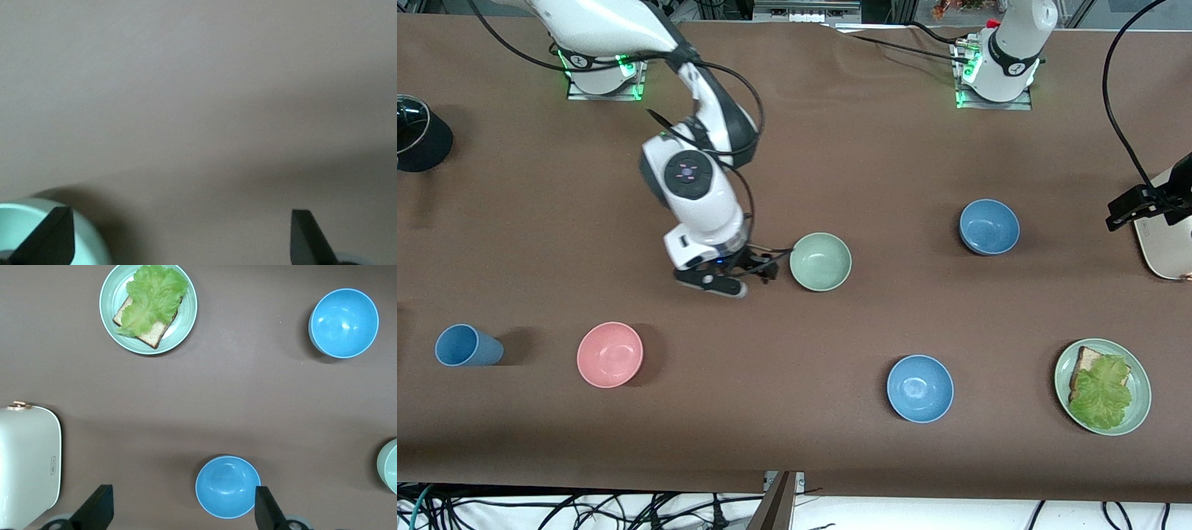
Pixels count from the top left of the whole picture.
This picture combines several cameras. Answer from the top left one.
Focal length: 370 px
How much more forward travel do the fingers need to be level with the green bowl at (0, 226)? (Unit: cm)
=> Approx. 12.3 cm.
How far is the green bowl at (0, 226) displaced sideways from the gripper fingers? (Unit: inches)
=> About 6.1 in to the left, I think.
